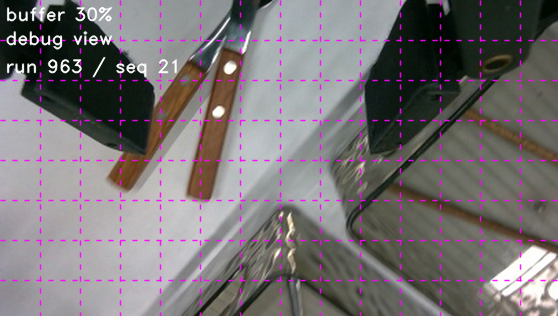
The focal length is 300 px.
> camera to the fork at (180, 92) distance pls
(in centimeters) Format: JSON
{"estimate_cm": 17.7}
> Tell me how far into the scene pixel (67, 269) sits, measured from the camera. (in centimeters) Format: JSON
{"estimate_cm": 22.9}
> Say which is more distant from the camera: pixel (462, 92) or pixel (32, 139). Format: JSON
{"estimate": "pixel (32, 139)"}
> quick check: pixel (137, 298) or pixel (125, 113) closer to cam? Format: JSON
{"estimate": "pixel (125, 113)"}
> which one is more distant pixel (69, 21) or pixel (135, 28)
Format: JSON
{"estimate": "pixel (135, 28)"}
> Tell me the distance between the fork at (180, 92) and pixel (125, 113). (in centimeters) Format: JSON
{"estimate_cm": 9.7}
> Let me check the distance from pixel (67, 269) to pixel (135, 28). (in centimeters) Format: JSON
{"estimate_cm": 18.8}
